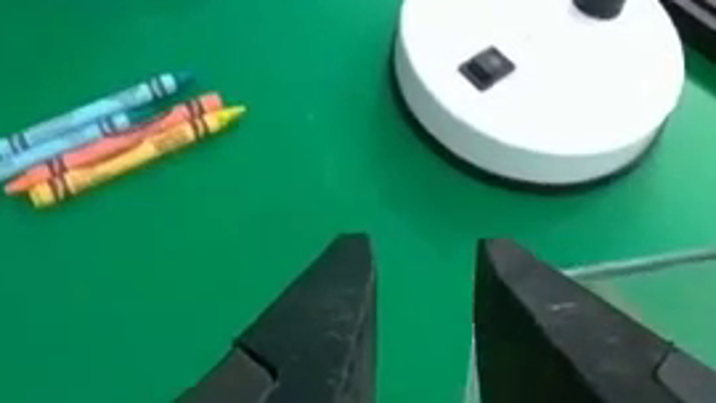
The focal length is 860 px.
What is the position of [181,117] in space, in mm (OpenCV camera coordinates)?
(-73, -35, 359)

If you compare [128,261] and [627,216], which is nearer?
[128,261]

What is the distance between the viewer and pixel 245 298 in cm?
32.8

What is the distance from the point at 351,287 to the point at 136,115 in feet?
0.958

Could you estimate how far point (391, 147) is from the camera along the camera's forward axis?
0.368 meters

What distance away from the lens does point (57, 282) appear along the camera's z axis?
32.6 cm

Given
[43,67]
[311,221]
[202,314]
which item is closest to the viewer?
[202,314]

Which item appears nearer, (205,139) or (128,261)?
(128,261)

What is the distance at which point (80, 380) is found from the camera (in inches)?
12.09

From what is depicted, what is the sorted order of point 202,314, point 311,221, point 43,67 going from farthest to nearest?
point 43,67 > point 311,221 > point 202,314

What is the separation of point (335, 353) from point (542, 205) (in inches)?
11.60

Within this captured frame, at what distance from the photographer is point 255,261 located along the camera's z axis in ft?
1.102

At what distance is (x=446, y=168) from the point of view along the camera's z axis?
1.193ft

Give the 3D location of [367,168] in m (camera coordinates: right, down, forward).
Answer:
(0.004, -0.014, 0.361)

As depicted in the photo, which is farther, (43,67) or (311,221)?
(43,67)

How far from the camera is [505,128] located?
1.117 ft

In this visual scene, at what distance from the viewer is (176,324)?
320 millimetres

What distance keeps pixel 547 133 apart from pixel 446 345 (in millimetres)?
92

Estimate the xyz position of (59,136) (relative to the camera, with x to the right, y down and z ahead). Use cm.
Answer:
(-12.1, -2.7, 35.0)

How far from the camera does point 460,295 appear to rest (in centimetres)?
33.4

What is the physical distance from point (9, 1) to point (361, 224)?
19.8 centimetres

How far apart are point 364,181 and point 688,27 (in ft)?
0.580

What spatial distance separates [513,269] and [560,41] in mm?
289
